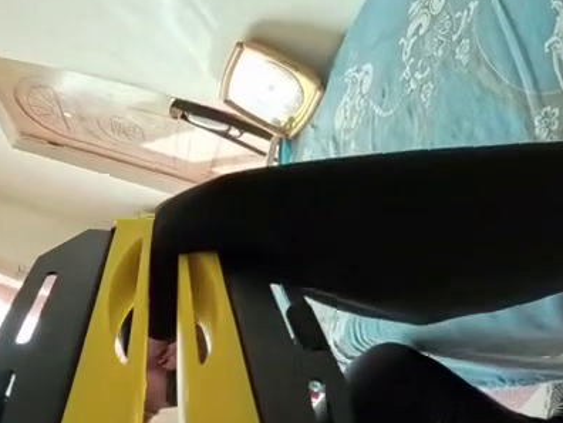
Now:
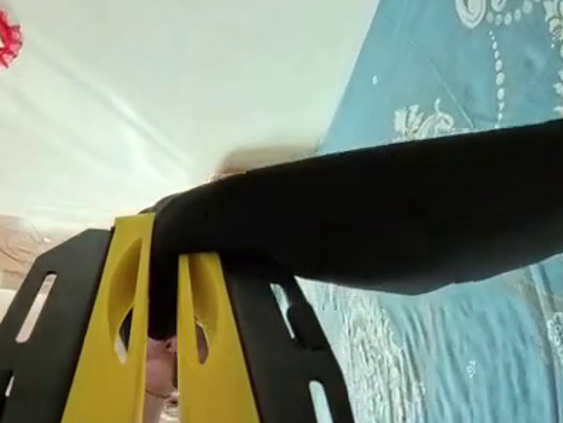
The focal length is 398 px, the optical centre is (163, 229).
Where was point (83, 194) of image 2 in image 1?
[110, 46]
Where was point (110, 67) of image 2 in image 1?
out of view
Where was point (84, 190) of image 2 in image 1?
[110, 43]
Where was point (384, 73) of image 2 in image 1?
out of view
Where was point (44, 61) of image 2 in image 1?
out of view
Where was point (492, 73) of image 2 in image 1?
out of view
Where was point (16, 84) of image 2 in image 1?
out of view
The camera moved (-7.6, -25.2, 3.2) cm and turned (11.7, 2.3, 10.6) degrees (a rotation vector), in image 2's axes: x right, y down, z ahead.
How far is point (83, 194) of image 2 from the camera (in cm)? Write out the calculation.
Match in image 1: (110, 46)
Lens distortion: too large to triangulate
Depth by eye ≈ 189.1 cm
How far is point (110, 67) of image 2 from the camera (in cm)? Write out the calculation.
Match in image 1: out of view, so can't triangulate
Depth by eye ≈ 123.1 cm
